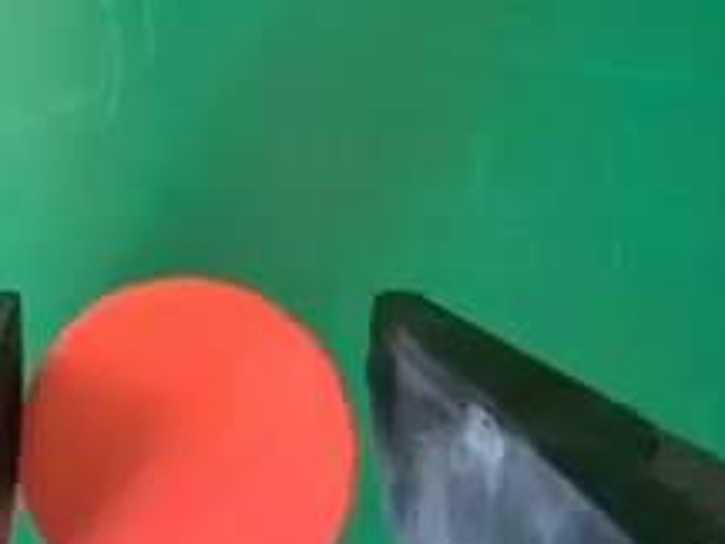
What's the range from the camera to point (58, 444)? A rough figure will do. Approx. 8 centimetres.
What depth does the camera see point (575, 491) at? A rough figure will do. Approx. 7 centimetres.
Which of point (414, 260) or point (55, 364) is the shorter distance from the camera? Point (55, 364).
i need the depth for point (323, 45)
A rough figure will do. Approx. 15 centimetres.
between point (404, 340) and point (256, 28) which is further from camera Point (256, 28).
